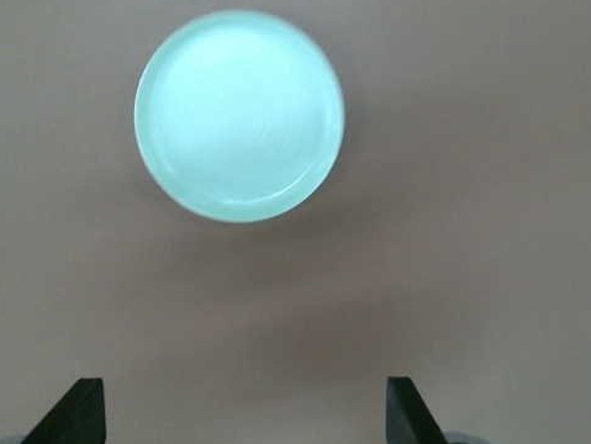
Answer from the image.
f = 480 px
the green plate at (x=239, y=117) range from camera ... 16.8 inches
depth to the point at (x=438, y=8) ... 16.1 inches
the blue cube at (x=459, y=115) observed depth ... No blue cube visible
